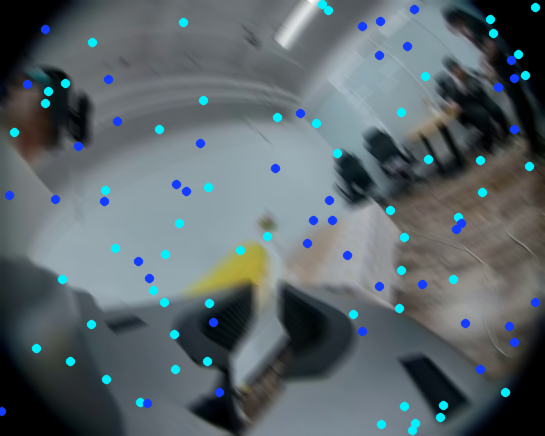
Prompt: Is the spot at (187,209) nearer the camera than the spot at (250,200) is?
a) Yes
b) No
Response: a

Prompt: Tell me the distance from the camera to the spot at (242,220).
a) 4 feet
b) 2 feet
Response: a

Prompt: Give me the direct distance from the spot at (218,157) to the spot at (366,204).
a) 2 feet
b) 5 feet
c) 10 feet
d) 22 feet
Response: b

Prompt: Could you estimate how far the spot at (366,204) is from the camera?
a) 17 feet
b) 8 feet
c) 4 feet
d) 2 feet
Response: d

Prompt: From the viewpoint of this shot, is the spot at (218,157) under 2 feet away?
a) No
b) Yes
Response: a

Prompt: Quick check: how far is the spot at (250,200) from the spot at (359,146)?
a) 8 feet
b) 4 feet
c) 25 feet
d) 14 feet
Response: a

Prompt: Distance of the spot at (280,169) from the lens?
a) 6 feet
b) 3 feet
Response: a

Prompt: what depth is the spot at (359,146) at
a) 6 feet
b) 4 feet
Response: a

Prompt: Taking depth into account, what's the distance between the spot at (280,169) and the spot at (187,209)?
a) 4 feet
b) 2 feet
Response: a

